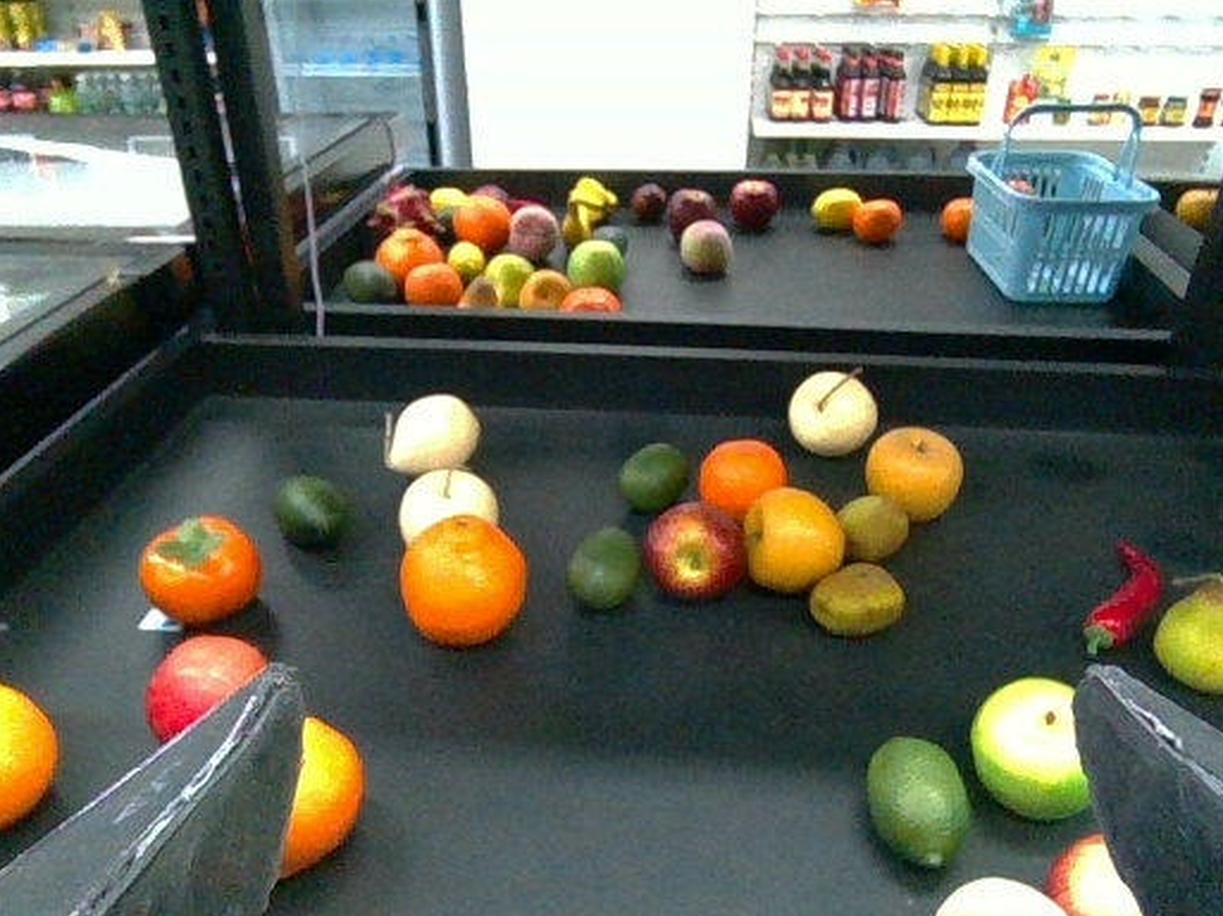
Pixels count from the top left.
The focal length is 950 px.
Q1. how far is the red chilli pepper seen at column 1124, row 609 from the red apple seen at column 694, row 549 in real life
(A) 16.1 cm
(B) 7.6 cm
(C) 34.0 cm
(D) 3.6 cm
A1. (C) 34.0 cm

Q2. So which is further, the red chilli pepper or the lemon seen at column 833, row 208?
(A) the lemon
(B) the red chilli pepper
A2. (A) the lemon

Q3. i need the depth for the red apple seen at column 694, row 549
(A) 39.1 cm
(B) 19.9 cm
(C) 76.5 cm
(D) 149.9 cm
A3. (C) 76.5 cm

